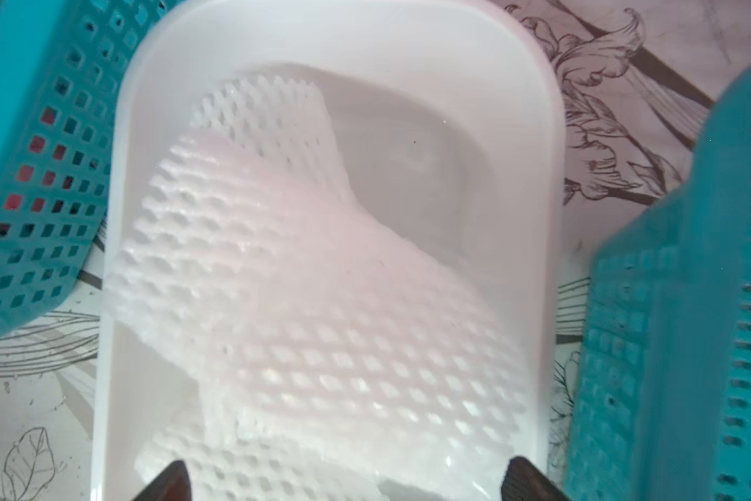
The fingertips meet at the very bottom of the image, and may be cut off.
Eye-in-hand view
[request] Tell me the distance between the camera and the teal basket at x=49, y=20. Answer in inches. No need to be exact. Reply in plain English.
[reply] Seen from the camera, the teal basket at x=49, y=20 lies at a depth of 4 inches.
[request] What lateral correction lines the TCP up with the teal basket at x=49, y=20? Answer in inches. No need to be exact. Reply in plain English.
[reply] In the left-right direction, the teal basket at x=49, y=20 is displaced from the claw by 3 inches left.
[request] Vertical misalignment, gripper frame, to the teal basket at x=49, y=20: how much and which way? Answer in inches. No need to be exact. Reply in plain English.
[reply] In the gripper's frame, the teal basket at x=49, y=20's up/down displacement from the approach line is 4 inches up.
